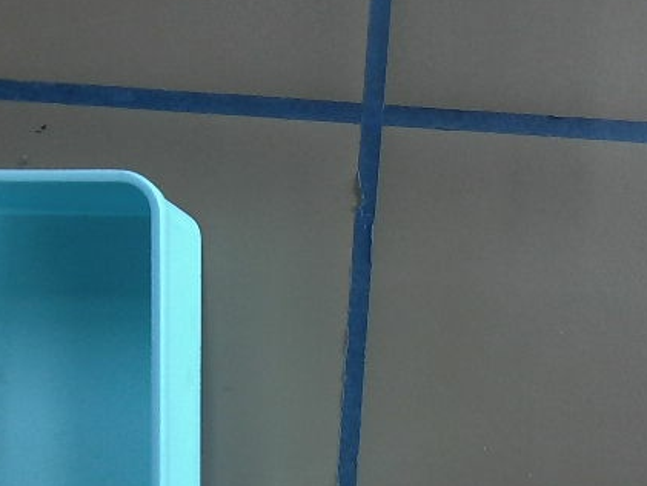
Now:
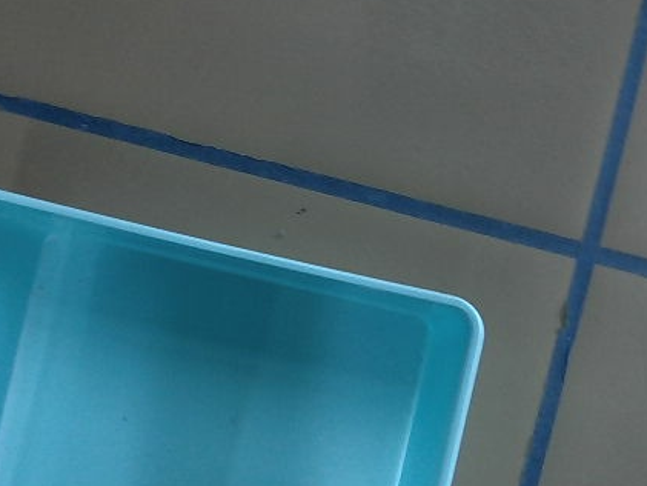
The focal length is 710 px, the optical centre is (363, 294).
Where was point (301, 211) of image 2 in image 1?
[42, 128]
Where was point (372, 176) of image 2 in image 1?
[113, 72]
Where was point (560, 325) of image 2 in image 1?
[356, 201]
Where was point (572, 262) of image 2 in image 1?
[357, 128]
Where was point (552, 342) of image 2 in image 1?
[351, 222]
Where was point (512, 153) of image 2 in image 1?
[266, 16]
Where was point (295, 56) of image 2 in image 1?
out of view
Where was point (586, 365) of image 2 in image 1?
[393, 240]
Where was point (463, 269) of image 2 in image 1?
[236, 160]
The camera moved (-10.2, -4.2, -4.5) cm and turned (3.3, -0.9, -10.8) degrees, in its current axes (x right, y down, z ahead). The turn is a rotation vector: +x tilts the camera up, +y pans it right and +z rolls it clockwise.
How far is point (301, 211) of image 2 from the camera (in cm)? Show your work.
Match in image 1: (42, 128)
Lens distortion: small
Corrected for the turn = (42, 128) rotated by (-3.3, 0.9, 10.8) degrees = (92, 117)
Disparity in x = 92 - 301 = -209 px
Pixels from centre = 92 - 363 = -271 px
Depth = (focal length * move right - pixels from centre * move ahead) / disparity = (710 * (-10.2) - (-271) * (-4.5)) / (-209) = (-7242 - 1219.5) / (-209) = -8461.5 / (-209) = 40.5 cm
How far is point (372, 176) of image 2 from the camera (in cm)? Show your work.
Match in image 1: (113, 72)
Lens distortion: small
Corrected for the turn = (113, 72) rotated by (-3.3, 0.9, 10.8) degrees = (171, 76)
Disparity in x = 171 - 372 = -201 px
Pixels from centre = 171 - 363 = -192 px
Depth = (focal length * move right - pixels from centre * move ahead) / disparity = (710 * (-10.2) - (-192) * (-4.5)) / (-201) = (-7242 - 864) / (-201) = -8106 / (-201) = 40.3 cm
